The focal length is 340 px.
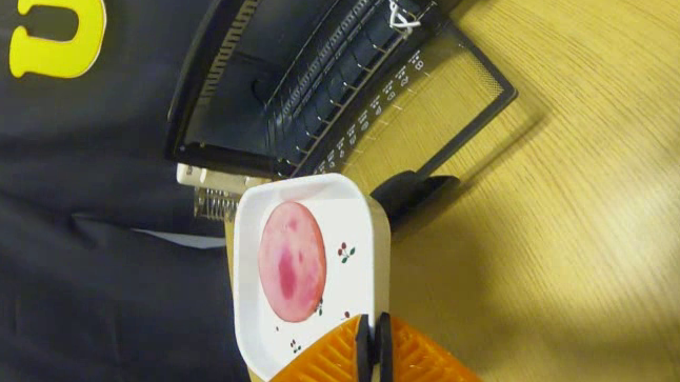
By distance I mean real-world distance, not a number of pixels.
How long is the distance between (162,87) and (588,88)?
0.832 m

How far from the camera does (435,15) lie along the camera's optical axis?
233 millimetres

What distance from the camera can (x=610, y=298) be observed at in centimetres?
14.5

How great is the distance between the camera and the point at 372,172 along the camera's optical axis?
334 mm

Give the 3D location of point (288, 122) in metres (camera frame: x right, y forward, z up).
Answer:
(-0.063, 0.409, 0.094)

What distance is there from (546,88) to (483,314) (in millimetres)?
187

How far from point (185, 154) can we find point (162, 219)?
2.867 feet

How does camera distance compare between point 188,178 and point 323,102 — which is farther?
point 188,178

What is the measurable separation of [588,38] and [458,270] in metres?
0.215

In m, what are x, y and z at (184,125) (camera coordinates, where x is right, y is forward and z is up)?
(-0.157, 0.317, 0.073)

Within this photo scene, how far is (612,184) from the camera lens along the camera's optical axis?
15.3cm

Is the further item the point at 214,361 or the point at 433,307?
the point at 214,361

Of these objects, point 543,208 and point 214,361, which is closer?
point 543,208

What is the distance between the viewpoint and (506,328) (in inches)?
7.83

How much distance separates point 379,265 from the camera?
0.145 meters

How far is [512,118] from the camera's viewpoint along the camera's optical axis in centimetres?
21.3

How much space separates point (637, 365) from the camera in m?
0.116
